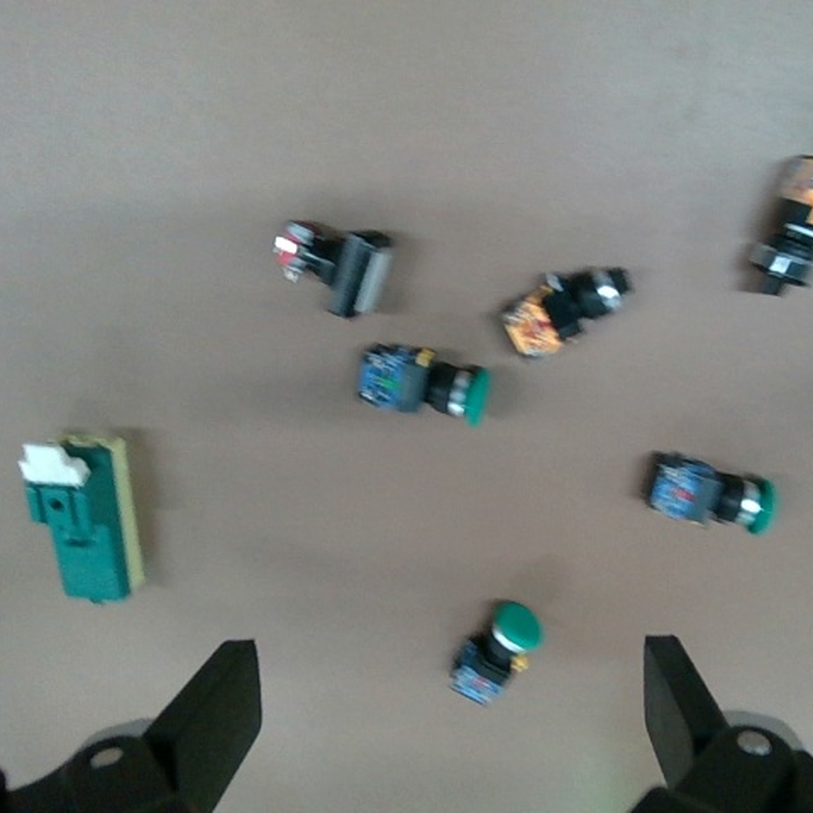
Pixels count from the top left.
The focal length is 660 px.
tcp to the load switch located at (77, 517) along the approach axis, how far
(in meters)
That'd be 0.27 meters.
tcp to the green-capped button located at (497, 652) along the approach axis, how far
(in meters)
That'd be 0.30 meters.
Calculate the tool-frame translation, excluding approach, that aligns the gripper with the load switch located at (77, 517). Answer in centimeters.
In the tool frame, pointing the fingers straight at the load switch located at (77, 517) calls for a shift of 26 centimeters left and 4 centimeters down.
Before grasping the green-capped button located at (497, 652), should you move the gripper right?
yep
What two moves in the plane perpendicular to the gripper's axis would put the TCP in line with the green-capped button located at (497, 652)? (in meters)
The gripper should go 0.01 meters right and 0.15 meters down.
